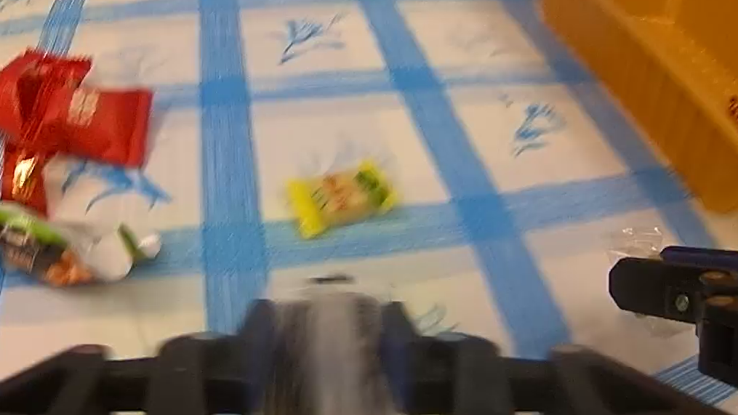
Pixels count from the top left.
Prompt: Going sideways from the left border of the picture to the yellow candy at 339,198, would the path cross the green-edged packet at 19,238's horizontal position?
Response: yes

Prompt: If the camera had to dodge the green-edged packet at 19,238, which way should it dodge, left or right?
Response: right

